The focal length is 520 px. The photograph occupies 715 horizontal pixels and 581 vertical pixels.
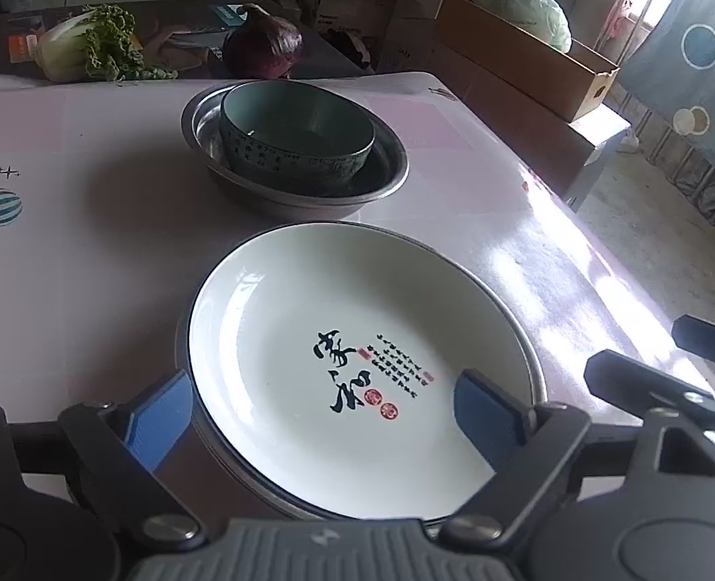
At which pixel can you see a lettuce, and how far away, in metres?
(91, 46), 0.451 metres

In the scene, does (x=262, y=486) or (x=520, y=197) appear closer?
(x=262, y=486)

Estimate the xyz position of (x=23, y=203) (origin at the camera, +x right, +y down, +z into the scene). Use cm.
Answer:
(-22.9, -5.7, 29.7)

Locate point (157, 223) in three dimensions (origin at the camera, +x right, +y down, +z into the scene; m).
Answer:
(-0.133, -0.044, 0.325)

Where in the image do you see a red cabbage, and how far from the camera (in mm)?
[263,43], 560 mm

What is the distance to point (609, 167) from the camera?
6.471 ft

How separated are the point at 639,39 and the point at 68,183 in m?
2.728

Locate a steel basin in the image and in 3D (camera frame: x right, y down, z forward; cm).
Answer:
(388,181), at (2.2, -7.8, 36.5)

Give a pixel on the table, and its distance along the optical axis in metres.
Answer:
[43,284], 0.262 metres

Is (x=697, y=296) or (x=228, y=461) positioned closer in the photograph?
(x=228, y=461)

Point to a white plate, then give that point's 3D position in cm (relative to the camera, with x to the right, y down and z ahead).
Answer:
(353, 360), at (-0.2, 3.8, 28.2)

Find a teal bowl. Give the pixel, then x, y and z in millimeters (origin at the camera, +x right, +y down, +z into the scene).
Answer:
(298,136), at (-47, -125, 403)

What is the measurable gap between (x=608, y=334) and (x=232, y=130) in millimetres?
332

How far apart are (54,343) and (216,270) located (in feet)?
0.325

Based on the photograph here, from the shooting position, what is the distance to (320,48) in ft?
2.443

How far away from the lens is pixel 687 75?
190.0cm

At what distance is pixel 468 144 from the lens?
0.541 metres

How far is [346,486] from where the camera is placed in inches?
8.95

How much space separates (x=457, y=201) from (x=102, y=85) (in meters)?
0.353

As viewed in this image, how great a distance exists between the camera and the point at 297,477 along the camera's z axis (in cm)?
22.1

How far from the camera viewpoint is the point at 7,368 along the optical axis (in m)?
0.220

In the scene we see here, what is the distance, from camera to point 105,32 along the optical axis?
1.542 ft

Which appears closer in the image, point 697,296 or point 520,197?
point 520,197
